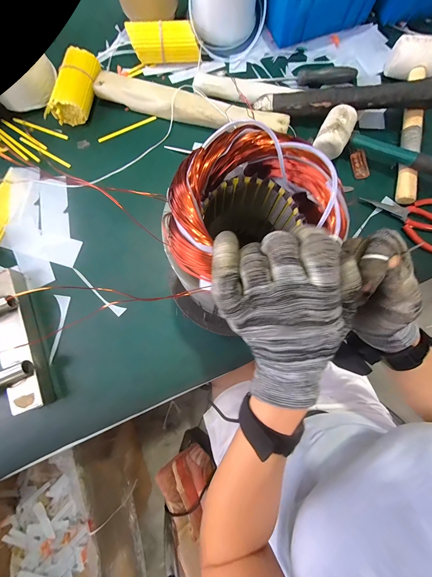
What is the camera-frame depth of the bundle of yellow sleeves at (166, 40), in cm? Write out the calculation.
Edge pixels: (131, 44), (197, 42)
Physical size across the view ≈ 12.1 cm
Size in the image = sqrt((197 - 131)^2 + (44 - 42)^2) = 66 px
Focal length ≈ 230 px
Depth = focal length * physical size / size in the image = 230 * 12.1 / 66 = 42.2 cm
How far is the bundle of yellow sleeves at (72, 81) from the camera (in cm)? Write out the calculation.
Edge pixels: (86, 50), (61, 125)
Physical size across the view ≈ 13.7 cm
Size in the image = sqrt((86 - 61)^2 + (125 - 50)^2) = 79 px
Depth = focal length * physical size / size in the image = 230 * 13.7 / 79 = 39.9 cm
